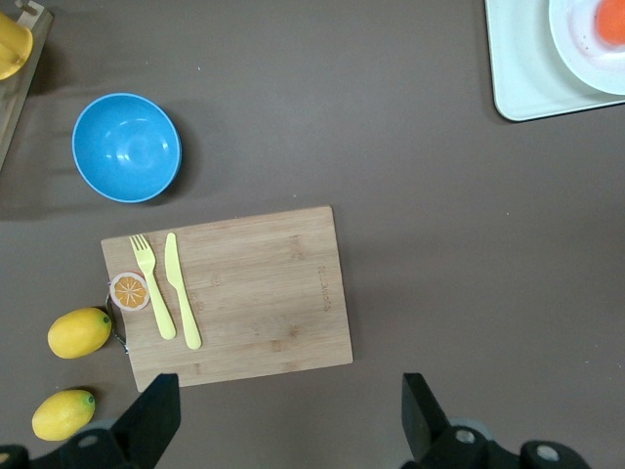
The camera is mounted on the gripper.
**In terms of actual size, which is smaller: the wooden cutting board at x=264, y=280 or the orange at x=129, y=287?**
the orange

**The plate at x=596, y=61 stays put; if you carried the orange at x=129, y=287 there, would you move it right or left across the image?**
right

**In the wrist camera's frame, what's the left/right, up/down and forward/back translation from the pale yellow plastic knife at x=172, y=261 to the orange at x=129, y=287? Give it in millimetres.**
63 mm to the left, then 38 mm down, then 4 mm forward

**In the picture, would the wooden cutting board at x=264, y=280 be moved right or left to get to the plate at x=596, y=61?**
right

**In the frame, which way do you look from the orange at x=129, y=287 to find the plate at x=596, y=61: down or up?**
up

**Which direction in the image, down or up, should the wooden cutting board at x=264, y=280 be moved toward the plate at x=596, y=61?**
up

